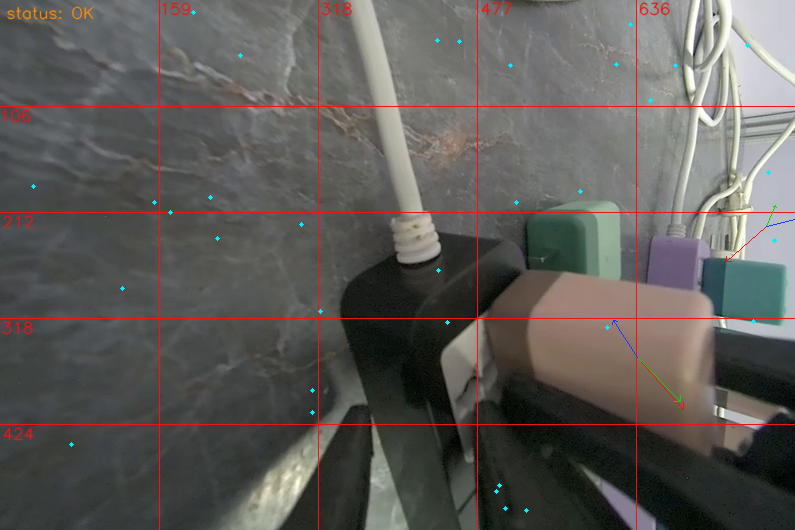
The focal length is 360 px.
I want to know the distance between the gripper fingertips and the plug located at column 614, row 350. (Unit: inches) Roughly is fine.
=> 2 in
